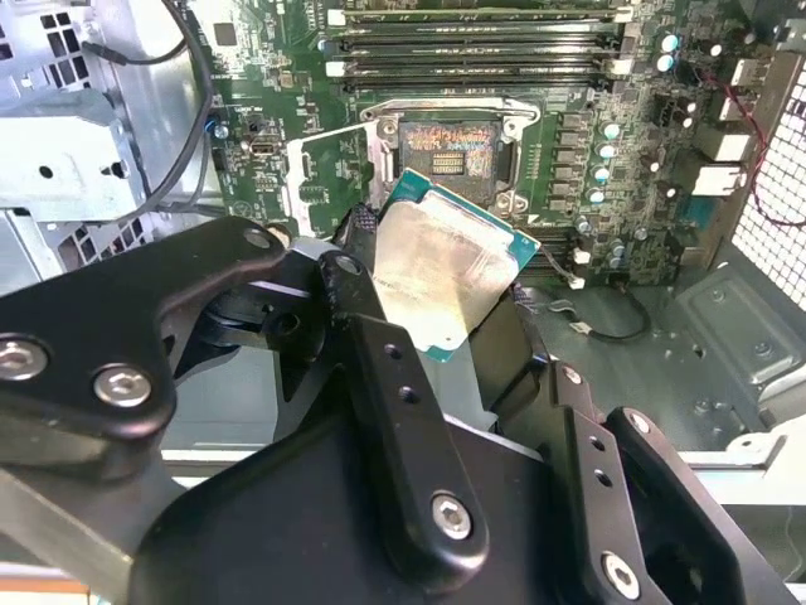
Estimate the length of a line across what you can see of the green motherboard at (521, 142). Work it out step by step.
Physical size ≈ 30.1 cm
Opposite edges: (213, 142), (751, 142)
Size in the image = 751 − 213 = 538 px
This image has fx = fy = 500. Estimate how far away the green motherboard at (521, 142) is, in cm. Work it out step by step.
Depth = focal length × physical size / size in the image = 500 × 30.1 / 538 = 28.0 cm
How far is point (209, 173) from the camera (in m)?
0.32
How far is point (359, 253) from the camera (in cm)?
12.9
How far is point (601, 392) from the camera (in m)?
0.28
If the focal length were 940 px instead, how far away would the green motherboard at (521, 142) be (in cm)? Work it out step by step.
Depth = focal length × physical size / size in the image = 940 × 30.1 / 538 = 52.6 cm
